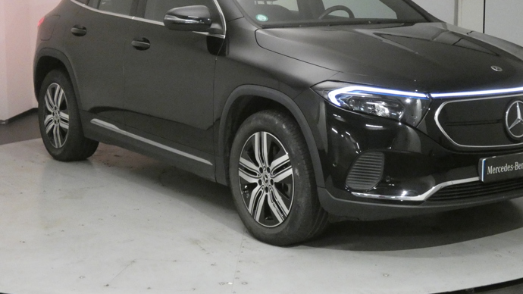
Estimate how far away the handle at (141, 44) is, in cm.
525.3
